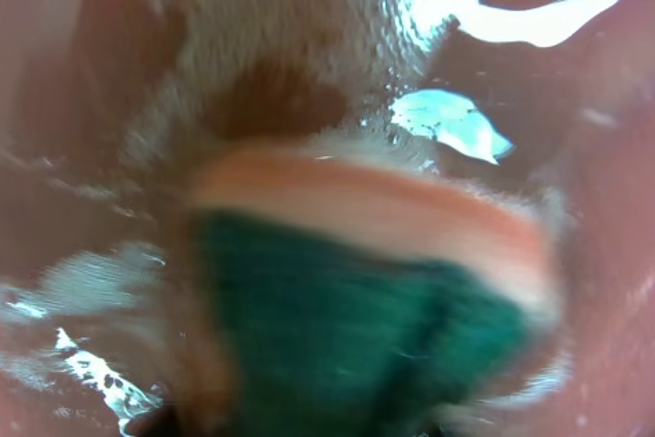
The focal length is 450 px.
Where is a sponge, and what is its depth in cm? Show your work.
Location: (380, 282)
Endpoints: (214, 324), (551, 314)
Span in pixels = sqrt((551 - 214)^2 + (324 - 314)^2) = 337 px
Real span: about 5.9 cm
Depth = focal length * real span / span in pixels = 450 * 5.9 / 337 = 7.9 cm
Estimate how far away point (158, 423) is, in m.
0.073
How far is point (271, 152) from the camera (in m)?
0.069
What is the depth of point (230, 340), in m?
0.081
